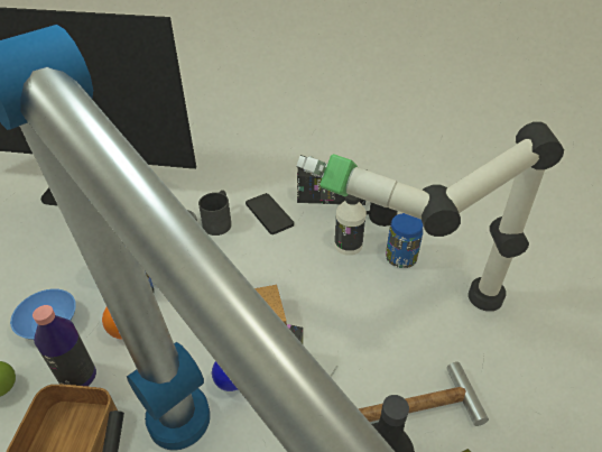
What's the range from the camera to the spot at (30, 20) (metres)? 1.050 metres
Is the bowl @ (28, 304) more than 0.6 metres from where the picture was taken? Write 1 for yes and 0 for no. 1
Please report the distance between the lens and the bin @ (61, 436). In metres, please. 0.865 metres
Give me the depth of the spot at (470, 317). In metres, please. 1.043 metres
